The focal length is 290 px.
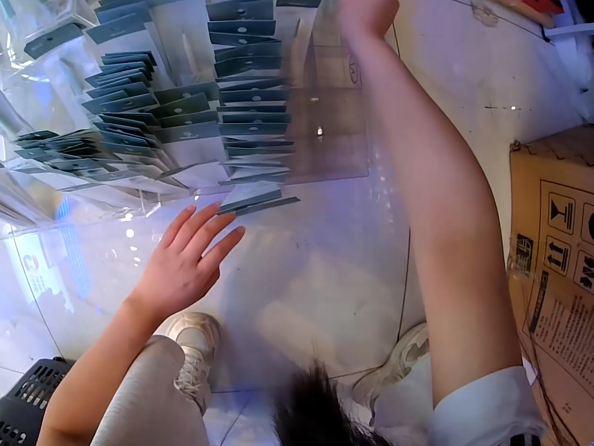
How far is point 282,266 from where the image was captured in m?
0.479

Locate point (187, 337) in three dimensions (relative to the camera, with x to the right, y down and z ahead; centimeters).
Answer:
(-18.6, 20.1, 44.8)

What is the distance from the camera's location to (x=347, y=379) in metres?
0.588

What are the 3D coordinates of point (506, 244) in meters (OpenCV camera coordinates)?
(0.517, 0.053, 0.567)

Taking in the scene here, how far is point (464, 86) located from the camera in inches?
17.37

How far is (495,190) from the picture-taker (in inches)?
20.46

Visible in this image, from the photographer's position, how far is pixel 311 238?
0.476 m

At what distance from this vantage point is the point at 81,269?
7.384 feet

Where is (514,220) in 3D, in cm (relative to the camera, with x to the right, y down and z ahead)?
(50.9, -0.5, 53.0)

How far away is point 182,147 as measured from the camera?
11.45 inches

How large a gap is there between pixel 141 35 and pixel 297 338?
539 mm

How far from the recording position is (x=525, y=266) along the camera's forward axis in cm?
51.0

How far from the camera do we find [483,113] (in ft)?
1.507

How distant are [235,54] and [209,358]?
46.6cm
